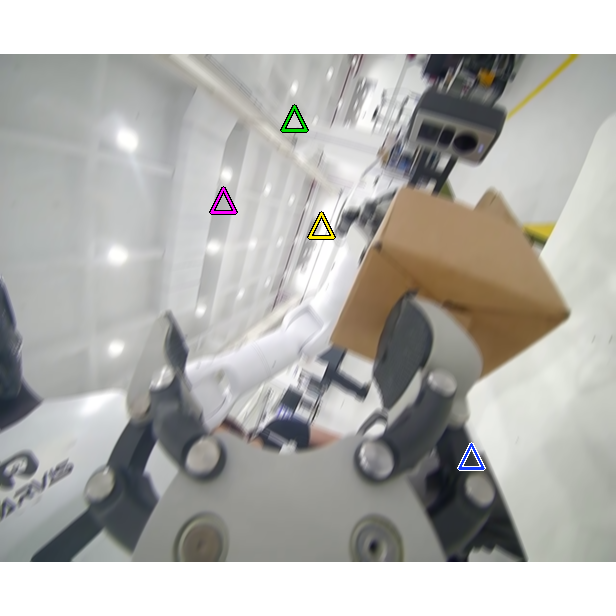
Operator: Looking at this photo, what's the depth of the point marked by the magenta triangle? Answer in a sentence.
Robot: Looking through the camera, the point marked by the magenta triangle is about 14.7 feet away.
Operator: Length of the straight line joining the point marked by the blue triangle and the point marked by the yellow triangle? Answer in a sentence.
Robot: A string stretched from the point marked by the blue triangle to the point marked by the yellow triangle would measure 22.7 feet.
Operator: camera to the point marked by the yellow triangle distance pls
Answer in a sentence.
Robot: In camera coordinates, the point marked by the yellow triangle has a depth of 21.9 feet.
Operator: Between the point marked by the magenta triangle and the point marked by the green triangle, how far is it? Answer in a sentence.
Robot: Between the point marked by the green triangle and the point marked by the magenta triangle, the distance is 7.1 feet.
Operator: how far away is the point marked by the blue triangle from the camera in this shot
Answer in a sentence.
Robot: The camera sees the point marked by the blue triangle at a depth of 0.2 feet.
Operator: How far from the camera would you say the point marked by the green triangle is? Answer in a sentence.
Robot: Measured from the camera, the point marked by the green triangle is 14.6 feet away.
